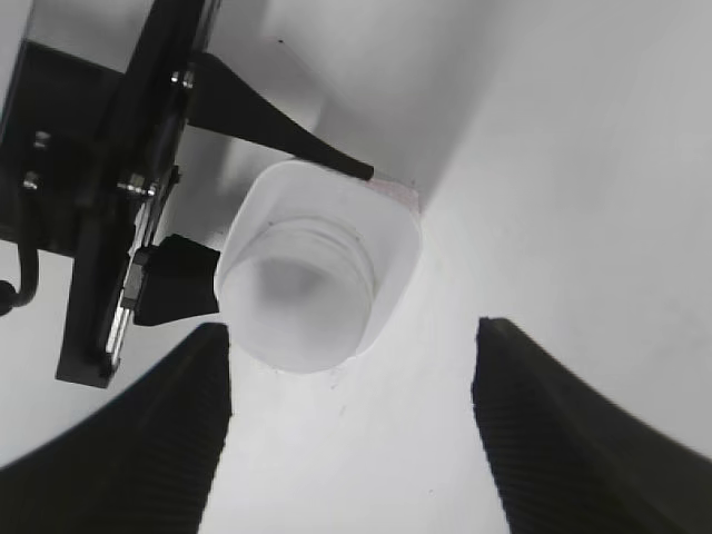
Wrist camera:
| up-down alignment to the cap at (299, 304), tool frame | 9 mm up |
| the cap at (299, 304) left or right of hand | left |
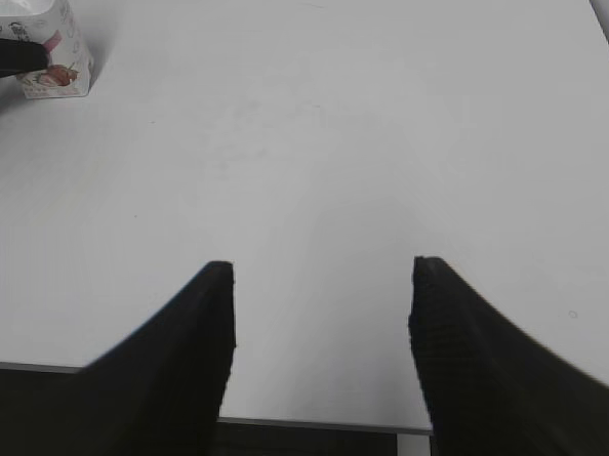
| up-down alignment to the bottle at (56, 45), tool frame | 12 mm up |
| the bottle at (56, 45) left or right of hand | left |
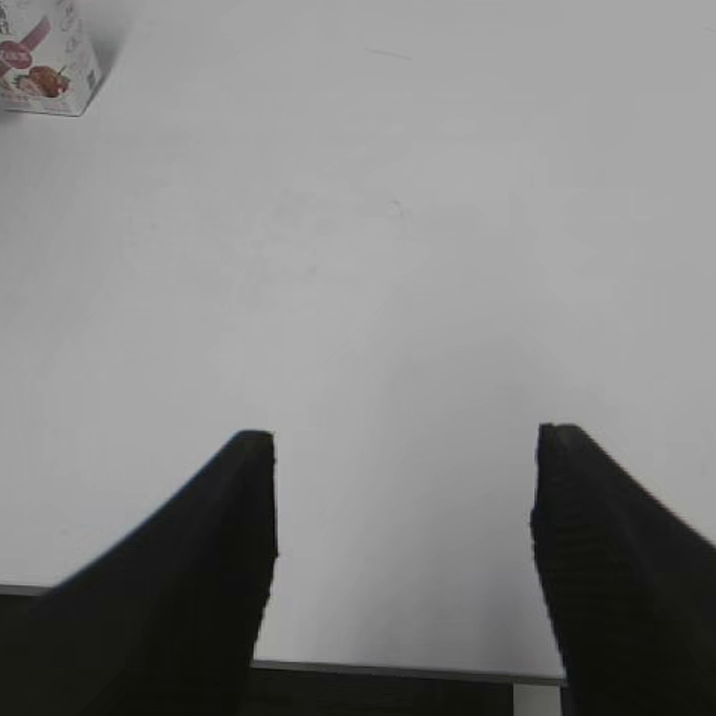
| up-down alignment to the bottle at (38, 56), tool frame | 37 mm up |
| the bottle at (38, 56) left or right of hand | left |
